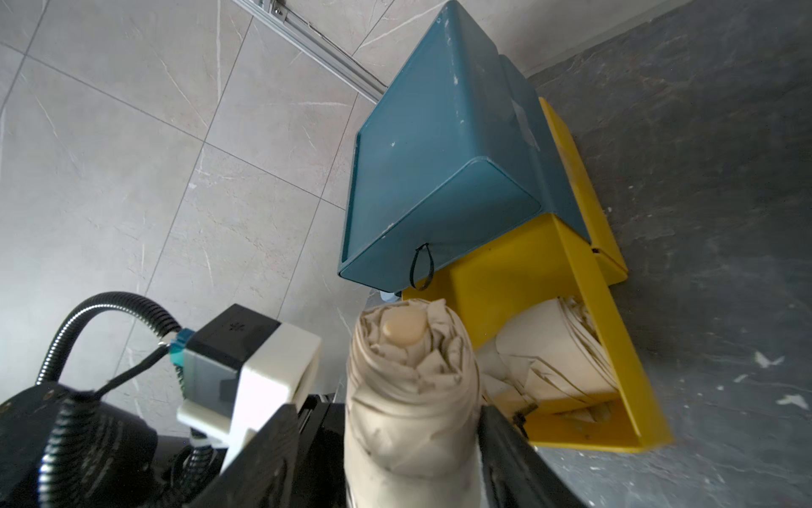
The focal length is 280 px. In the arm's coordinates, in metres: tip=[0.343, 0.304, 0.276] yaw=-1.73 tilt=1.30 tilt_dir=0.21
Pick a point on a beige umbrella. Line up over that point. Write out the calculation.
Beige umbrella: at (408, 396)
Where the gripper would land: (406, 419)
Offset right in the image ≈ 0.014 m
Offset up in the image ≈ 0.003 m
Image right, in the arm's axes = (cos(yaw), sin(yaw)) = (cos(-1.73), sin(-1.73)) = (-0.159, -0.987)
Image up, in the arm's axes = (-sin(yaw), cos(yaw)) = (0.987, -0.159)
Move = offset right × image right + offset up × image up = 0.014 × (-0.159, -0.987) + 0.003 × (0.987, -0.159) = (0.001, -0.014) m
Goal = tip + move = (0.343, 0.304) + (0.001, -0.014) = (0.344, 0.290) m
Distance to move = √(0.001² + (-0.014)²) = 0.014 m
Lined up before moving (within 0.02 m)? 0.014 < 0.02, so yes
